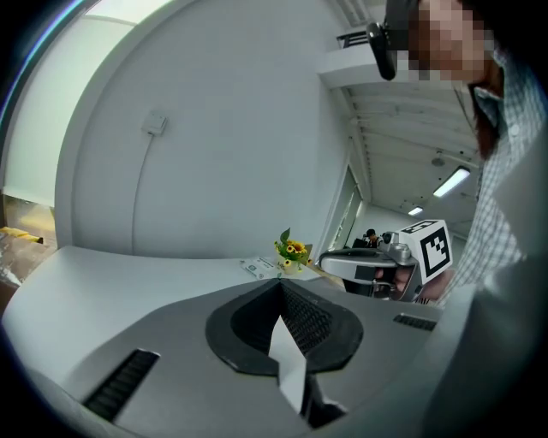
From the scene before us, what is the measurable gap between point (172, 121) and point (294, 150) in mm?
778

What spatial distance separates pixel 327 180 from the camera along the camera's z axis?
1427mm

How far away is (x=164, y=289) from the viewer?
28.2 centimetres

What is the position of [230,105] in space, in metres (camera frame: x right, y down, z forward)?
(-0.221, -0.547, 0.484)

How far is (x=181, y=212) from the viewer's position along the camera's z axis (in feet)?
1.640

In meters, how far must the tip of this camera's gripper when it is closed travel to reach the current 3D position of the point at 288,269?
0.541

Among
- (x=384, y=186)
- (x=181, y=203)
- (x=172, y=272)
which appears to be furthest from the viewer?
(x=384, y=186)

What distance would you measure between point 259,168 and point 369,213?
5.074 metres

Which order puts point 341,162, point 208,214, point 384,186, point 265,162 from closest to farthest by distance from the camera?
point 208,214, point 265,162, point 341,162, point 384,186

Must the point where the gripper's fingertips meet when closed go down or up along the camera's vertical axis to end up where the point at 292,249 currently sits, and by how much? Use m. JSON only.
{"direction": "down", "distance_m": 0.088}

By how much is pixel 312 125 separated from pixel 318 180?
0.546 meters

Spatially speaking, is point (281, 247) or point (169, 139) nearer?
point (169, 139)

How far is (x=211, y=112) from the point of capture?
44.5cm

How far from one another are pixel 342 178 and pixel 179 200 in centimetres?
200.3

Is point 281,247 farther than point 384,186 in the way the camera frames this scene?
No

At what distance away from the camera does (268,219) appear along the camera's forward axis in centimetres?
91.4

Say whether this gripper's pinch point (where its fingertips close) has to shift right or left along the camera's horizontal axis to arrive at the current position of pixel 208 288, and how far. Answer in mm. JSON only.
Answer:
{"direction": "left", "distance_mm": 232}

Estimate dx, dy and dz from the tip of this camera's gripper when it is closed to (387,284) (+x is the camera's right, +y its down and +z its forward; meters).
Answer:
(0.149, 0.040, 0.028)

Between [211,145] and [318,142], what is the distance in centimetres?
98.1

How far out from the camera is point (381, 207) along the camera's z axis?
4008mm

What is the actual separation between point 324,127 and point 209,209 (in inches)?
50.23

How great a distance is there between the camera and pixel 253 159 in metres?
0.683

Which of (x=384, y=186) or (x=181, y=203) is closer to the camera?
(x=181, y=203)

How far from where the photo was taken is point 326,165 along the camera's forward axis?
1.312 meters

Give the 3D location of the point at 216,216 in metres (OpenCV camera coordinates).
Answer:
(-0.312, -0.011, 0.630)

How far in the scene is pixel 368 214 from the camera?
14.149 ft

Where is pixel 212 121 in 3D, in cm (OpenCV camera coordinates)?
(-28.8, -43.8, 46.6)
